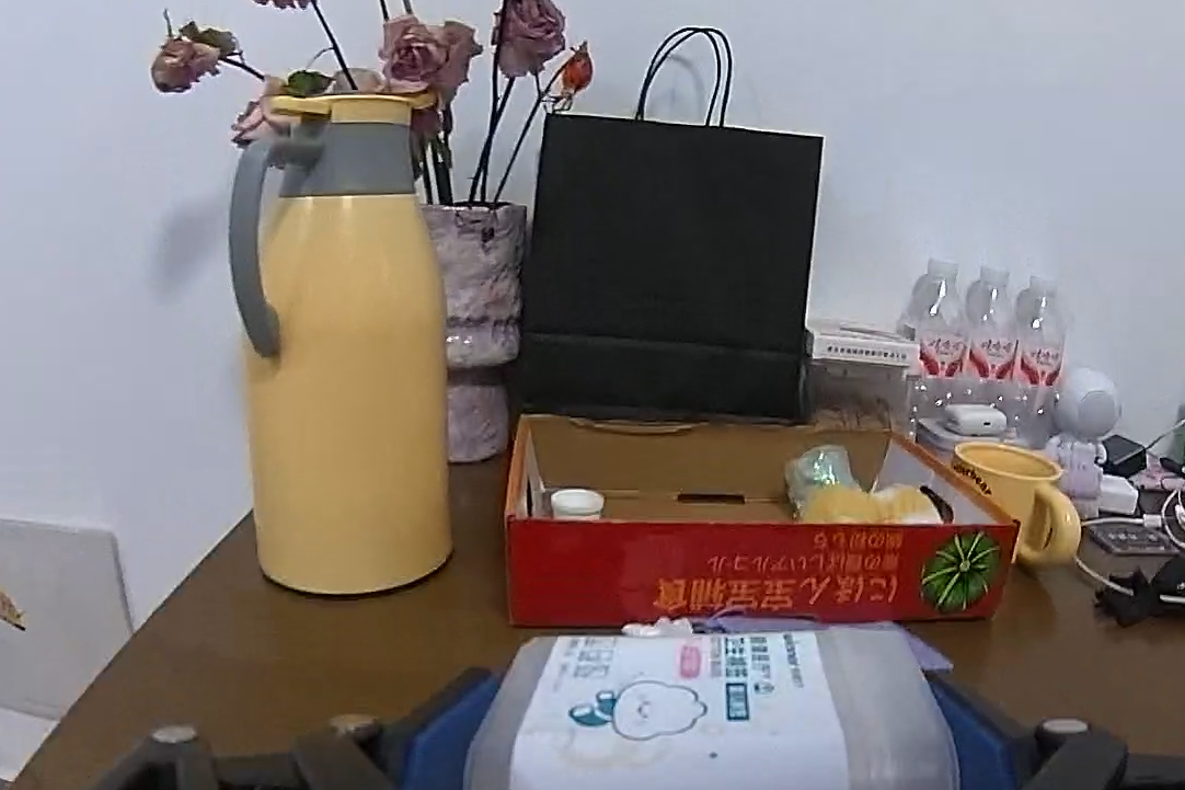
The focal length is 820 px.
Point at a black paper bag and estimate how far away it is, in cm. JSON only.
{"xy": [671, 271], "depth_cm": 70.0}
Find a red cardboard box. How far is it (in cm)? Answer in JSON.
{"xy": [764, 567], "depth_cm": 48.2}
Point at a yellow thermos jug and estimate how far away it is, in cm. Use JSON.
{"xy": [343, 369], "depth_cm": 43.8}
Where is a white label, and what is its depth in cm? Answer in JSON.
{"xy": [710, 764], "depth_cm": 11.6}
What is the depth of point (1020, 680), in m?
0.462
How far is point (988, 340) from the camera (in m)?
0.822
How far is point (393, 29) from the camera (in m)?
0.514
